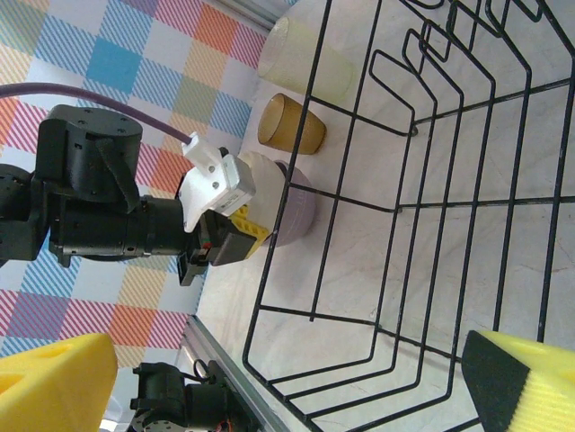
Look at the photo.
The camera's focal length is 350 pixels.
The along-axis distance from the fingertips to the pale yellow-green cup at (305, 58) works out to 404 mm.
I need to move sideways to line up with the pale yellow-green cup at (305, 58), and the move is 24 mm to the right.
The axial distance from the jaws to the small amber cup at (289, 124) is 396 mm.
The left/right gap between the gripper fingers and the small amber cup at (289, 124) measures 5 mm to the right.
